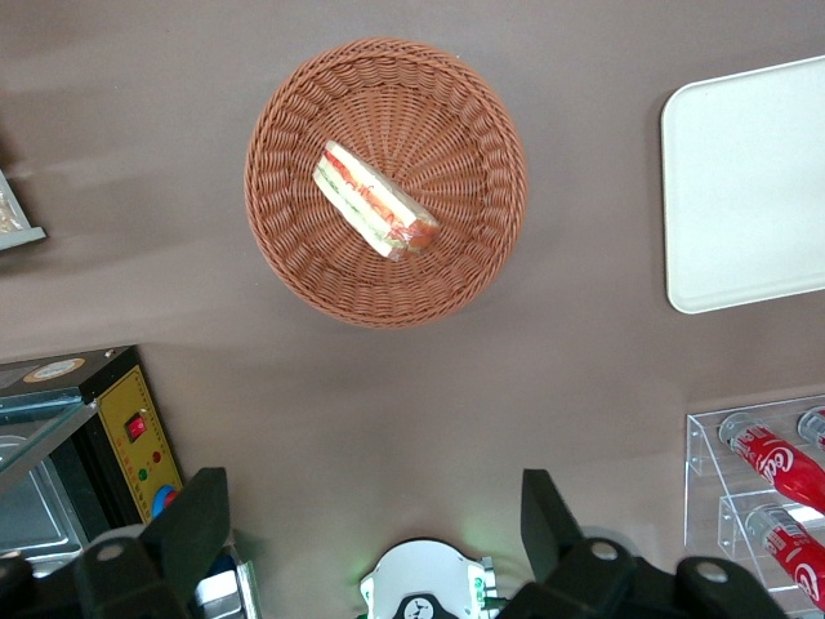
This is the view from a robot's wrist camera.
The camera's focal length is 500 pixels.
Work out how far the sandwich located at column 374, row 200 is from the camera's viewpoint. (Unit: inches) 18.7 in
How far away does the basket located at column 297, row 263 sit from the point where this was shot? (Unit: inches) 22.1 in
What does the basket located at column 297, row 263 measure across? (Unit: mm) 290 mm
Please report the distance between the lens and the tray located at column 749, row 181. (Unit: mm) 571 mm
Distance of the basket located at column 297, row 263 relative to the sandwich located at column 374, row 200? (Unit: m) 0.137 m
